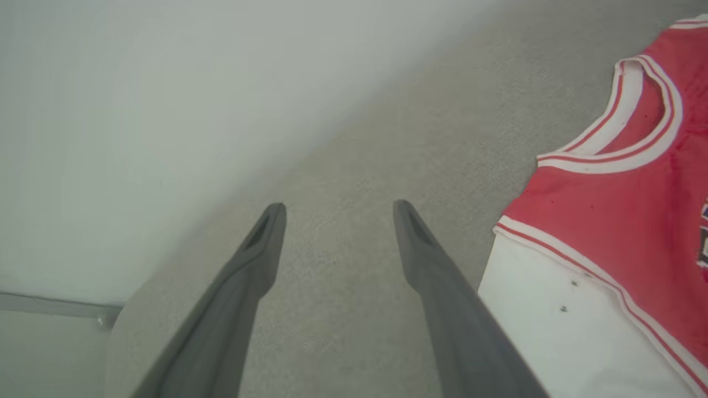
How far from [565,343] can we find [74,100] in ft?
1.909

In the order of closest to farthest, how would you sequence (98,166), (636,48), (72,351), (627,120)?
(627,120) → (636,48) → (98,166) → (72,351)

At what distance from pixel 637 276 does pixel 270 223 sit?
254 millimetres

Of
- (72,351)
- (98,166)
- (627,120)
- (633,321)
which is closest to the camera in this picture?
(633,321)

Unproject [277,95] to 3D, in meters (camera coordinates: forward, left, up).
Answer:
(0.445, 0.121, 0.157)

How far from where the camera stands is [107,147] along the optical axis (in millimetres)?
390

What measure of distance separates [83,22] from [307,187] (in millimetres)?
320

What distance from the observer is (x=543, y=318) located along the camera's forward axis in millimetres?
197

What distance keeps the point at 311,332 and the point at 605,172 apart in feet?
0.986

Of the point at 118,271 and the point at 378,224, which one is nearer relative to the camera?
the point at 378,224

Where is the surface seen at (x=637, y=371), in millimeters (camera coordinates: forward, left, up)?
(166, -193, -122)

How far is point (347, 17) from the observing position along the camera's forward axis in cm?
40.4

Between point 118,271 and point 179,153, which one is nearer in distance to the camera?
point 179,153

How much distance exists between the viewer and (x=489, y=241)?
0.238 metres

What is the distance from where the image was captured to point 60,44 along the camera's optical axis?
0.960 feet

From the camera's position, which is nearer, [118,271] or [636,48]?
[636,48]

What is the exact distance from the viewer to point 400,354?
8.60 inches

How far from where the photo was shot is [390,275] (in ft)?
0.832

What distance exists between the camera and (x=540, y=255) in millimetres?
217

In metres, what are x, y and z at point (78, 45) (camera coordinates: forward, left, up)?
(0.301, 0.322, 0.173)

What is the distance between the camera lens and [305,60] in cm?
42.4

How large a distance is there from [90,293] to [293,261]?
0.591 meters

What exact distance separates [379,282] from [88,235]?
21.80 inches
